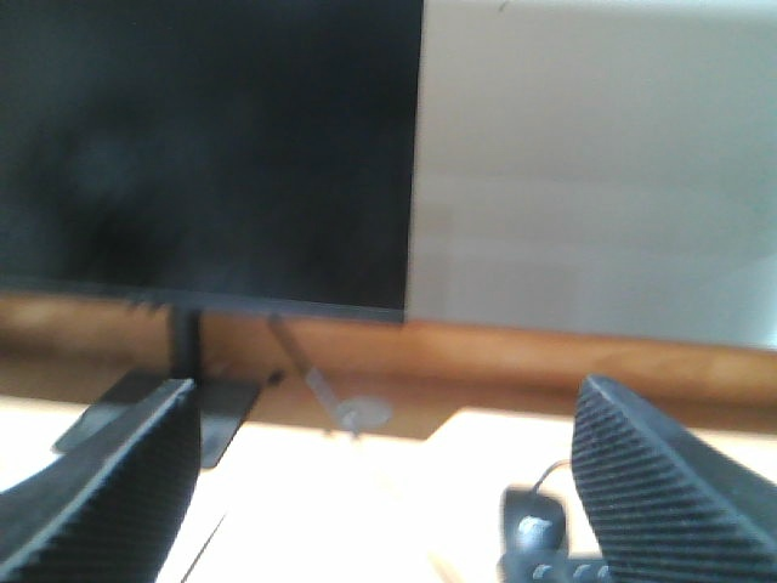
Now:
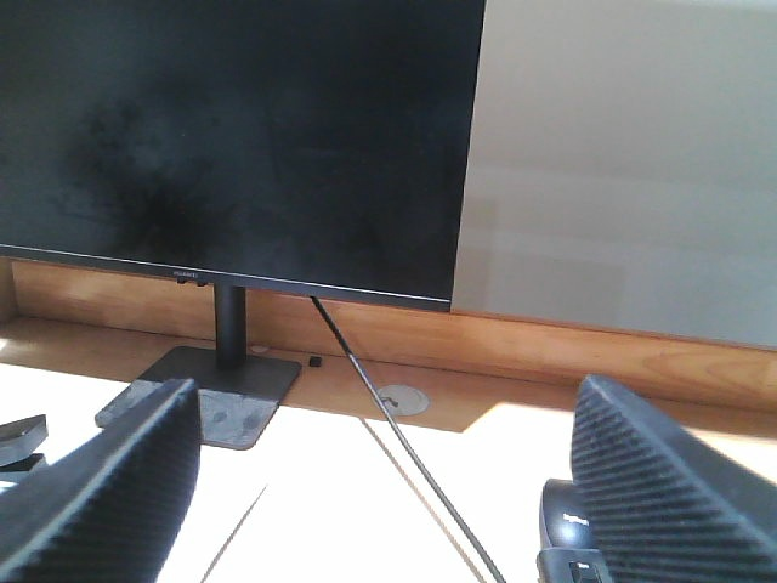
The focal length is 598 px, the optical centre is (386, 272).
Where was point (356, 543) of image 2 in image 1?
[321, 561]
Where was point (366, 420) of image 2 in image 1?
[329, 434]
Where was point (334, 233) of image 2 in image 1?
[287, 252]
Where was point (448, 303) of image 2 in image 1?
[405, 313]
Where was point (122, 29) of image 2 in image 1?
[60, 54]
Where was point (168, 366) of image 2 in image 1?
[125, 389]
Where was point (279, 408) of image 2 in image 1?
[241, 426]
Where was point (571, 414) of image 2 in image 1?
[529, 416]
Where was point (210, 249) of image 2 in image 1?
[162, 272]
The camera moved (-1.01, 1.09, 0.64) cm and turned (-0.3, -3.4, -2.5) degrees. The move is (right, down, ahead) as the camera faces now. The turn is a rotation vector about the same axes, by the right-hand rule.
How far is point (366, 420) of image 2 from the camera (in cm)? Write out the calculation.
Match in image 1: (329, 434)
Lens distortion: small
Without the rotation = (329, 434) rotated by (0.3, 3.4, 2.5) degrees = (358, 428)
Disparity in x = 358 - 366 = -8 px, too small to triangulate
Depth ≈ 67.2 cm
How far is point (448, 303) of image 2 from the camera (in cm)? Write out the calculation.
Match in image 1: (405, 313)
Lens distortion: small
Without the rotation = (405, 313) rotated by (0.3, 3.4, 2.5) degrees = (439, 312)
Disparity in x = 439 - 448 = -9 px, too small to triangulate
Depth ≈ 57.5 cm
